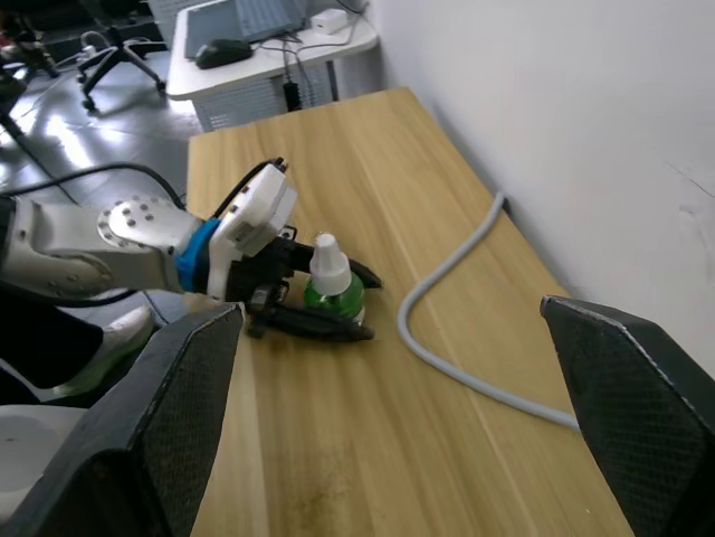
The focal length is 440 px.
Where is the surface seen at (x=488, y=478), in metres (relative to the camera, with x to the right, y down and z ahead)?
(0.074, 0.120, 0.249)

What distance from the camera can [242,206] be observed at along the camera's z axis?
0.27m

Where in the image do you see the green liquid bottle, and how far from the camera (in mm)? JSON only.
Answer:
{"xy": [332, 288], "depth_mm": 315}

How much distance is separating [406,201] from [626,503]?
364 millimetres

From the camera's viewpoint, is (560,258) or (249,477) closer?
(249,477)

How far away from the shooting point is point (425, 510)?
0.24 meters

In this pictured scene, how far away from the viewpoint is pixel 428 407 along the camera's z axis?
0.28 m

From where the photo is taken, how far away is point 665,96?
227mm

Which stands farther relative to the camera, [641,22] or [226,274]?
[226,274]

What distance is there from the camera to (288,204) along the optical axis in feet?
0.93

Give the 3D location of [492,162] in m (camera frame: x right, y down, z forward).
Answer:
(0.146, -0.114, 0.479)

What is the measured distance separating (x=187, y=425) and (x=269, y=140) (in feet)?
1.64

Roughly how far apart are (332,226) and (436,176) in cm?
12.0

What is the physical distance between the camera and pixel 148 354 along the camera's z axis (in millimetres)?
73

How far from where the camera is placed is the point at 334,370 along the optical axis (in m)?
0.31

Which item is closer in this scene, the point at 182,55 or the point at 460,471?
the point at 460,471

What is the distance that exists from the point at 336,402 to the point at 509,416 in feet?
0.36

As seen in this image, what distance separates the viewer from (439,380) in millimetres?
294
